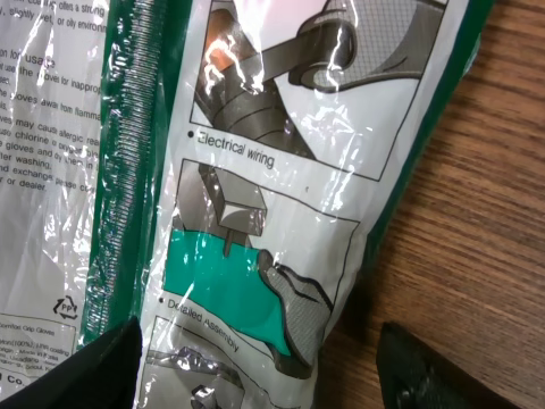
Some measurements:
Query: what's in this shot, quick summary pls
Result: A shiny green and white plastic packet with printed text and pictures of gloved hands lies on a wood-grain surface, with dark gripper tips at the bottom edge.
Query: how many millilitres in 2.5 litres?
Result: 2.5 litres is 2500 millilitres.
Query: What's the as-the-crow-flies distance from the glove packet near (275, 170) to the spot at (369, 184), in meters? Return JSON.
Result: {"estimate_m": 0.020}
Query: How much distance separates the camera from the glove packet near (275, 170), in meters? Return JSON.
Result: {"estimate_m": 0.079}
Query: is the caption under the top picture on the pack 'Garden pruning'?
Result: No, it says 'Electrical wiring'.
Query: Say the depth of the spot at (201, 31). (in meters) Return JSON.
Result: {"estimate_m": 0.079}
